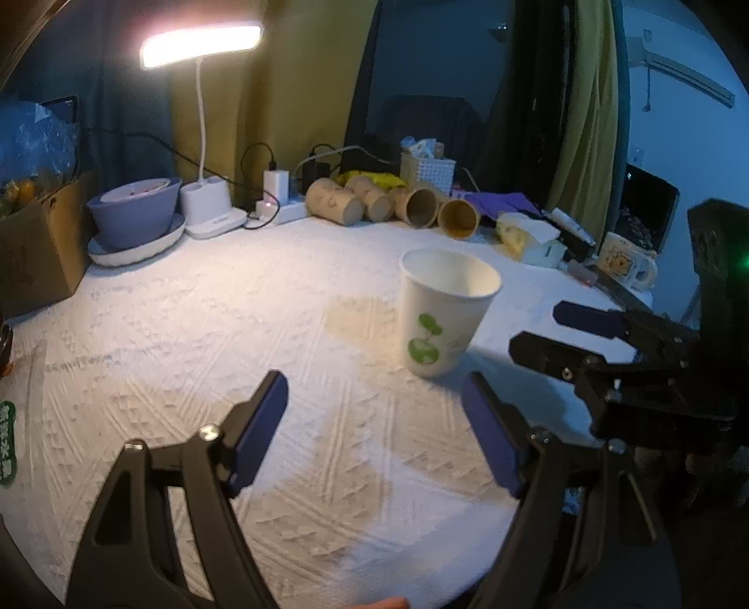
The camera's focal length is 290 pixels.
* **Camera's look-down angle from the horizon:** 34°
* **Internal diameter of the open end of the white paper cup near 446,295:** 65mm
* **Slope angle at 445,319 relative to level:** 83°
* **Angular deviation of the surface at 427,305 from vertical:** 8°
